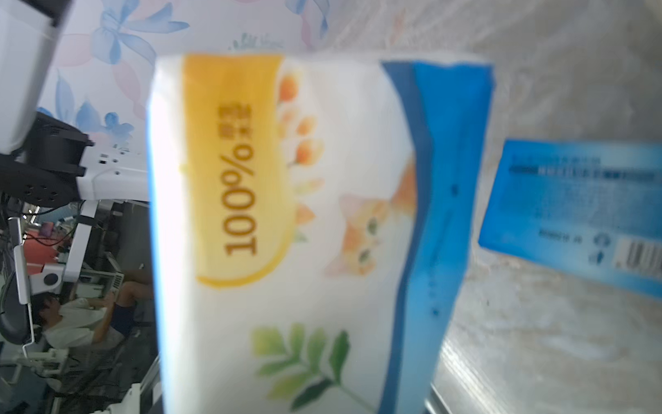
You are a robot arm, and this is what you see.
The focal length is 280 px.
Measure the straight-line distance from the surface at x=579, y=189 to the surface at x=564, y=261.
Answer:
1.9 inches
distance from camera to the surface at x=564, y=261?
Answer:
8.7 inches
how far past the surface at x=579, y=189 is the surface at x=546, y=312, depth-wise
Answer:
2.0 inches
